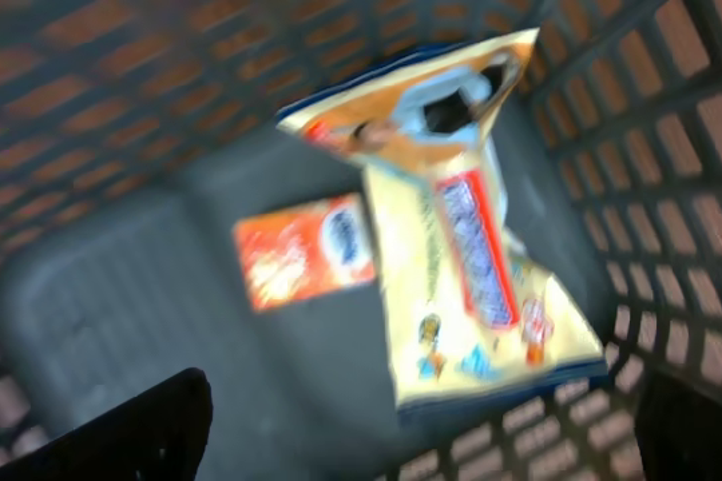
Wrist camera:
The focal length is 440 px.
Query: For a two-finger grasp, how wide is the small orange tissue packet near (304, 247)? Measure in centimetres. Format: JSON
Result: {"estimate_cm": 7.7}
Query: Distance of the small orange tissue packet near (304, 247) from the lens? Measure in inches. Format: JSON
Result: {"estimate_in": 10.1}
